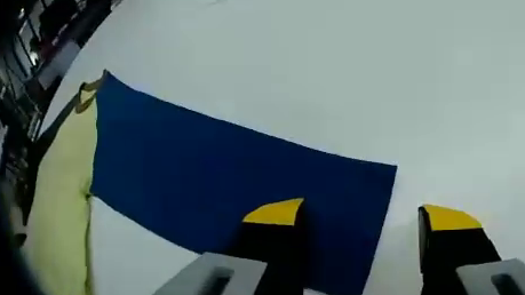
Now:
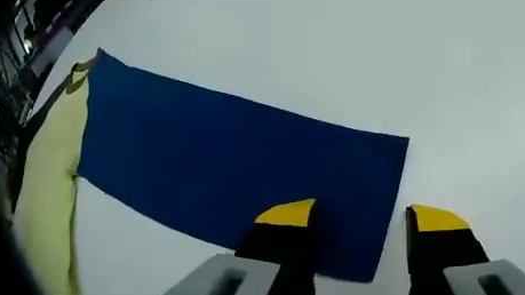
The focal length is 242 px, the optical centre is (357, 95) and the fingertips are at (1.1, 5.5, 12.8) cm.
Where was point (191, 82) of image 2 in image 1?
[194, 106]
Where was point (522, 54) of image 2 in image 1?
[520, 64]
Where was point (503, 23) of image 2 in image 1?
[502, 33]
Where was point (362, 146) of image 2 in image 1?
[352, 173]
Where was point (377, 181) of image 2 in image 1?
[366, 202]
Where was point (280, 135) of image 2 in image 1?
[277, 160]
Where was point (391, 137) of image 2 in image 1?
[380, 165]
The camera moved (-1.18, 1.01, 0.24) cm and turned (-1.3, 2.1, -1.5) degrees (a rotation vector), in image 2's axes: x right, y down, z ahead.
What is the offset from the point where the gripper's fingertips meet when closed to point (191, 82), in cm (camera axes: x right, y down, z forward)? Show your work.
In image 1: (194, 106)
Lens distortion: too large to triangulate
Depth ~ 18.0 cm
Right of the camera ~ -15.0 cm
Down from the camera ~ -1.1 cm
From the fingertips = (right, down, depth) - fingertips = (-15.0, -1.1, 18.0) - (1.1, 5.5, 12.8) = (-16.1, -6.6, 5.2) cm
If I closed now, would that point be between the fingertips? no
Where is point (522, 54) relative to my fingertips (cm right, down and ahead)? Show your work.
In image 1: (520, 64)
Lens distortion: too large to triangulate
Depth ~ 20.8 cm
Right of the camera ~ 17.2 cm
Down from the camera ~ -4.3 cm
From the fingertips = (right, down, depth) - fingertips = (17.2, -4.3, 20.8) - (1.1, 5.5, 12.8) = (16.1, -9.8, 8.0) cm
If I closed now, would that point be between the fingertips? no
